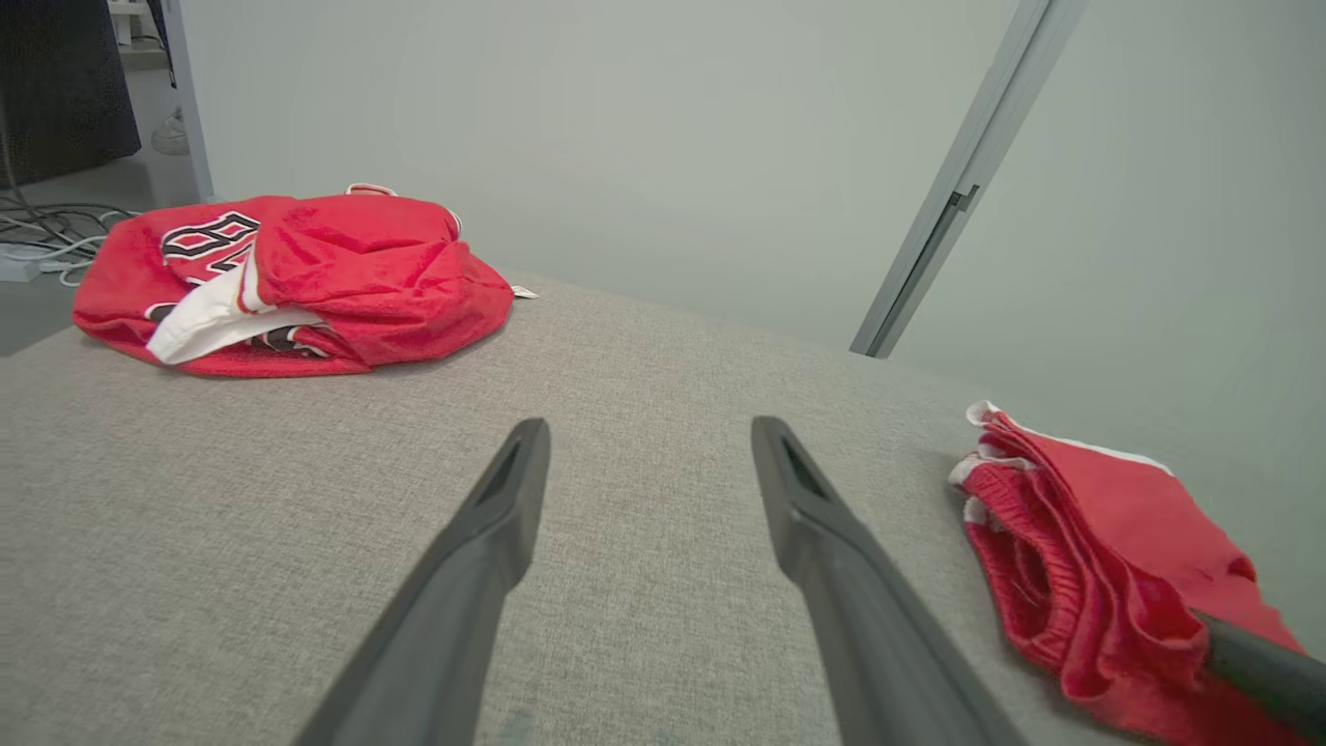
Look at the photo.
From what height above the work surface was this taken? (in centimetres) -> 18.1
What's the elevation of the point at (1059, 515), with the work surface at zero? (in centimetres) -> 4.5
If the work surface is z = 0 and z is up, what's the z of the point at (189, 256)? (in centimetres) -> 2.7
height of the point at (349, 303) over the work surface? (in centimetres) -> 4.0
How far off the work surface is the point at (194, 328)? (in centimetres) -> 2.3
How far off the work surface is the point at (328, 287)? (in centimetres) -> 4.4
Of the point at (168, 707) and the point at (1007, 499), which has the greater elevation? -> point at (1007, 499)
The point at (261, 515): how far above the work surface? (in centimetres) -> 0.0
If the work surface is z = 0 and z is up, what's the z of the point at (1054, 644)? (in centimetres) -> 1.9
